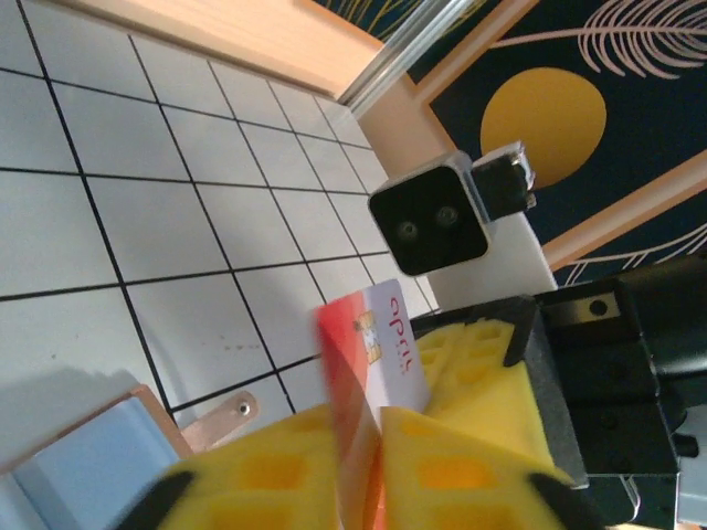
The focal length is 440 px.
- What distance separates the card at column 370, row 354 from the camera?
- Approximately 0.097 m.
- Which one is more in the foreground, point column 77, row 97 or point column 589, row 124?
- Point column 77, row 97.
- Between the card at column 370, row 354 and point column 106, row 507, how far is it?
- Approximately 0.229 m.
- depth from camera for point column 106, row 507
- Approximately 0.238 m.
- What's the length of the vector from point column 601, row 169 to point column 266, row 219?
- Approximately 0.477 m.
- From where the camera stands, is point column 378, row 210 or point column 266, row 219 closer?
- Point column 378, row 210.
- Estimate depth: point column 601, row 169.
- Approximately 0.615 m.
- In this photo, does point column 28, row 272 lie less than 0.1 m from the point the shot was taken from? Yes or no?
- No.
